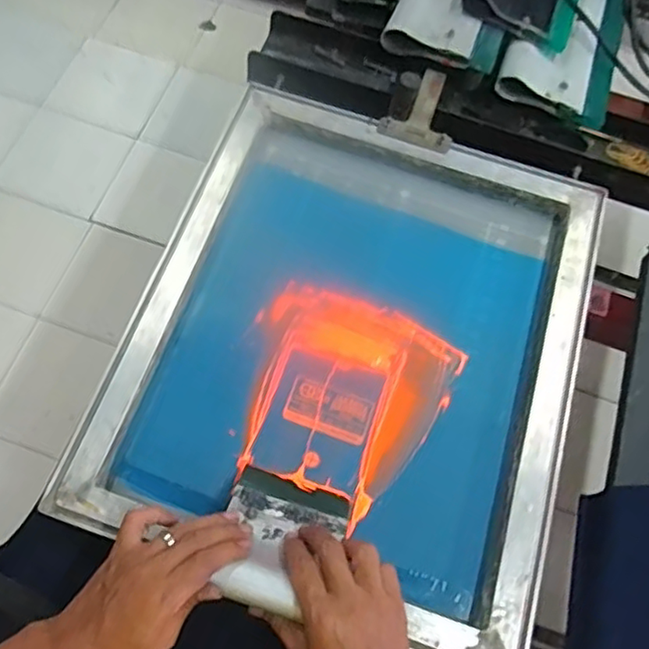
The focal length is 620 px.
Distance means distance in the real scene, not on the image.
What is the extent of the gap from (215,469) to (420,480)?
7.44 inches

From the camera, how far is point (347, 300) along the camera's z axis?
0.645 metres

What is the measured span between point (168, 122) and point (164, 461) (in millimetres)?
1359

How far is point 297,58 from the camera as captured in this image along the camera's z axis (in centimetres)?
79.0

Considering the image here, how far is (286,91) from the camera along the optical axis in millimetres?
737

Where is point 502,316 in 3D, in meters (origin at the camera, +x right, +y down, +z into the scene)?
(0.181, -0.007, 0.655)

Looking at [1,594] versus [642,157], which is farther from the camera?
[642,157]

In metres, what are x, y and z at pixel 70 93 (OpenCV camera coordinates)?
(-0.703, -0.639, 1.704)

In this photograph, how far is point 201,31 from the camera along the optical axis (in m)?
1.860

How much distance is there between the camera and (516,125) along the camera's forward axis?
2.501 ft

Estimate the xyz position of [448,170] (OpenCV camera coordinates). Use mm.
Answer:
(135, -169, 715)

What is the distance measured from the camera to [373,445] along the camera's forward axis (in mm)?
584

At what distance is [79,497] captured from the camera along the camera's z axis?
50.9cm

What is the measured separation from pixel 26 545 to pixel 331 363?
0.327m

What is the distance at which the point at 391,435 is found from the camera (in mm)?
589

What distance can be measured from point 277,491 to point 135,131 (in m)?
1.398

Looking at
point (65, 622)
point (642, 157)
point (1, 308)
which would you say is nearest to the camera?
point (65, 622)

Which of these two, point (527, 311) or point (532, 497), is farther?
point (527, 311)

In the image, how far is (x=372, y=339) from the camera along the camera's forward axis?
628 millimetres

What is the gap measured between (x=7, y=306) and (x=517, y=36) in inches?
48.09

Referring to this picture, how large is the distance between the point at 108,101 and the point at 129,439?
141.3 centimetres

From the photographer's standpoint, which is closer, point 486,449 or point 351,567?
point 351,567

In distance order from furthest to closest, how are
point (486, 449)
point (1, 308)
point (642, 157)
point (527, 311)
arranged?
1. point (1, 308)
2. point (642, 157)
3. point (527, 311)
4. point (486, 449)
